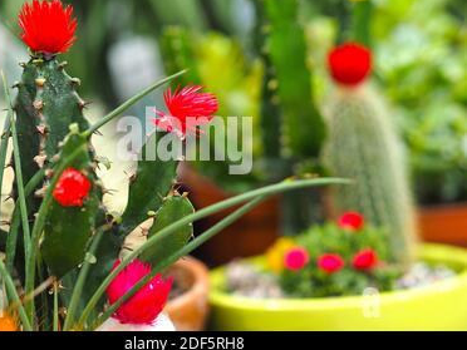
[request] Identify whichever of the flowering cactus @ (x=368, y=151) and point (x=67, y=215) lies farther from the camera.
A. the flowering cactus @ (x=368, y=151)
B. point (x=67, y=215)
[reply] A
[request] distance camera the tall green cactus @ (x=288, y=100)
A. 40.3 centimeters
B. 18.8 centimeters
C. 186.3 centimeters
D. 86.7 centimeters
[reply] D
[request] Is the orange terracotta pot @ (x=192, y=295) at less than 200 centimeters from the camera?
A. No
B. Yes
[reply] B
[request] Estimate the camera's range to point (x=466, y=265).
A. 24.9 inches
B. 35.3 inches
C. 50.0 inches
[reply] B
